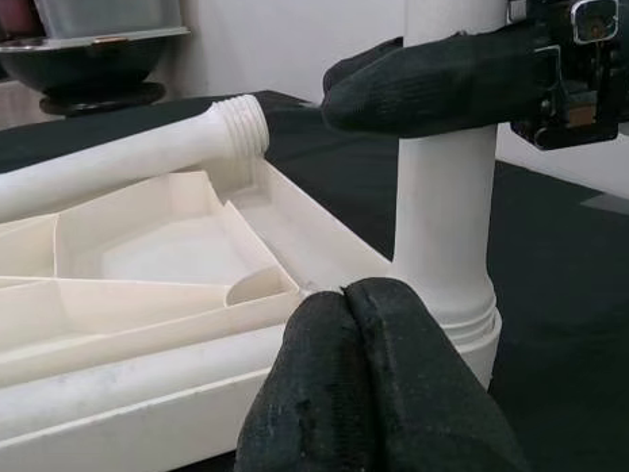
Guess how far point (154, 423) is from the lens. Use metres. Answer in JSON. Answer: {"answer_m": 0.185}
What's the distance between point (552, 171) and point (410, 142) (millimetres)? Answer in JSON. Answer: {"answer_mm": 349}
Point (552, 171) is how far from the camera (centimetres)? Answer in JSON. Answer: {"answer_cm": 48.9}
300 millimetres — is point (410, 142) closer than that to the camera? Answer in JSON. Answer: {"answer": true}
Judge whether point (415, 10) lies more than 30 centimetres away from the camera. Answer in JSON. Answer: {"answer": false}
